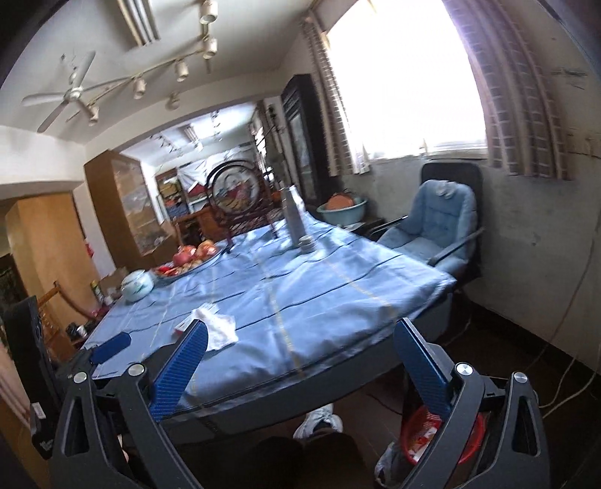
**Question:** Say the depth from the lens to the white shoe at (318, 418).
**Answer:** Close to 0.713 meters.

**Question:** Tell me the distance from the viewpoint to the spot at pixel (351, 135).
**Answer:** Somewhere near 1.438 meters.

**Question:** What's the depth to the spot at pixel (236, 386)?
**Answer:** Somewhere near 0.268 meters.

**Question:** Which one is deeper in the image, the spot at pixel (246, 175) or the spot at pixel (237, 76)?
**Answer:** The spot at pixel (237, 76).

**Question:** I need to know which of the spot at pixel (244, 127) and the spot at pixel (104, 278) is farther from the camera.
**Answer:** My answer is the spot at pixel (244, 127).

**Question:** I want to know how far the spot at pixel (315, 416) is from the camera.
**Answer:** That's 0.727 meters.

